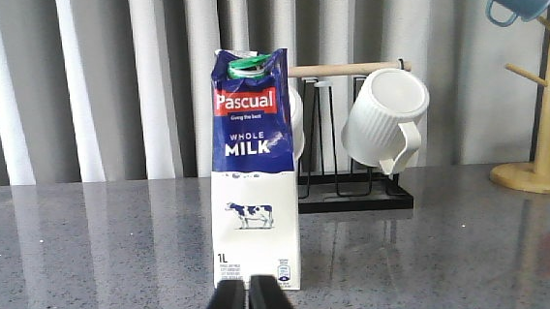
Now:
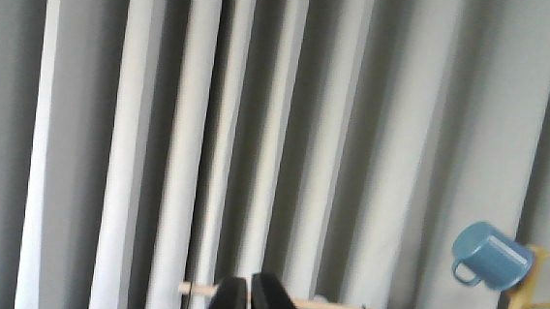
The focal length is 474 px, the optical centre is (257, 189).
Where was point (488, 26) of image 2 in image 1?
out of view
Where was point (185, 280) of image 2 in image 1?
hidden
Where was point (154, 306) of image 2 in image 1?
[203, 130]
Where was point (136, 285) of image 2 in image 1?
[181, 115]
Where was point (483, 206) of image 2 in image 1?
out of view
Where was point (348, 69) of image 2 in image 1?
out of view
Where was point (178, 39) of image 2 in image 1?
out of view
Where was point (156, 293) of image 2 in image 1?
[201, 117]
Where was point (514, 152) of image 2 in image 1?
out of view
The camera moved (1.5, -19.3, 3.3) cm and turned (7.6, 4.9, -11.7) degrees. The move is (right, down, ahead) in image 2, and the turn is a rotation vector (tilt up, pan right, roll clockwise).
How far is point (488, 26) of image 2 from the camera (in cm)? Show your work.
In image 1: out of view, so can't triangulate
Depth: about 70.0 cm
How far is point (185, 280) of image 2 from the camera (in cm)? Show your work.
In image 1: hidden, so can't triangulate
Depth: about 72.8 cm
